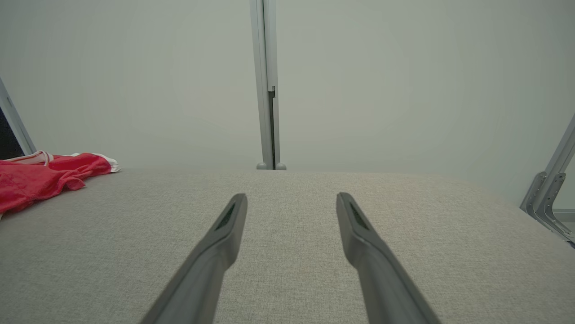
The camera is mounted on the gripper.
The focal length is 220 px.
* **the point at 121,32 vs the garment @ 40,177 closest:** The garment @ 40,177
* **estimated depth of the point at 97,104:** 31.2 inches
* **depth reading for the point at 315,128:** 29.8 inches
* **further back: the point at 73,60 or the point at 98,189:** The point at 73,60
